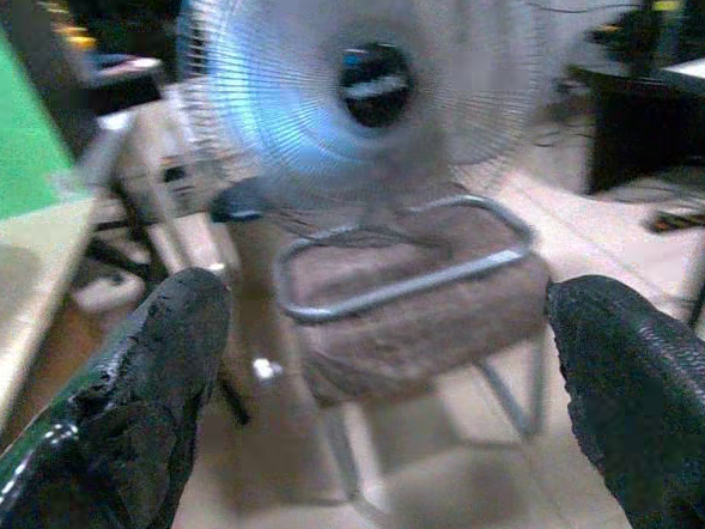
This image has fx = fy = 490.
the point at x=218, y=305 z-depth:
9.5 centimeters
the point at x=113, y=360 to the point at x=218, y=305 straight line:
3.1 centimeters
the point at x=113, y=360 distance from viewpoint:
6.5 centimeters
